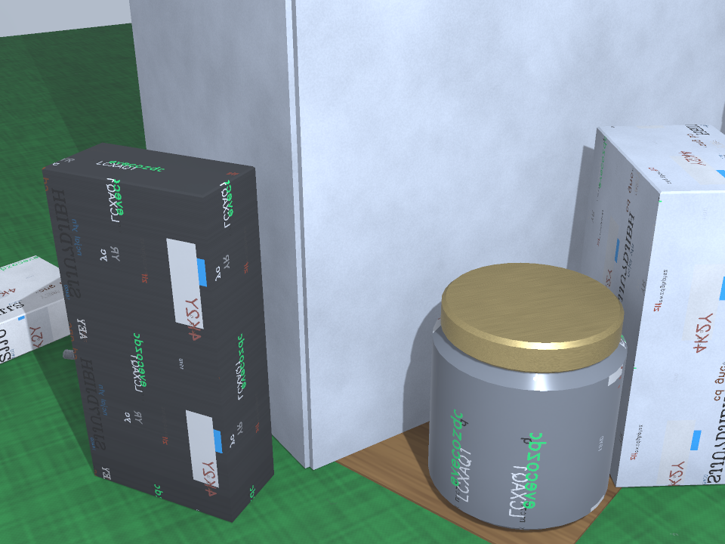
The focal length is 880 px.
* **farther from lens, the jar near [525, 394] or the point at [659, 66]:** the point at [659, 66]
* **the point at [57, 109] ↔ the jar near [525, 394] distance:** 86.1cm
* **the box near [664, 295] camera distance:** 39.1cm
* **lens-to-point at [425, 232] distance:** 43.6cm
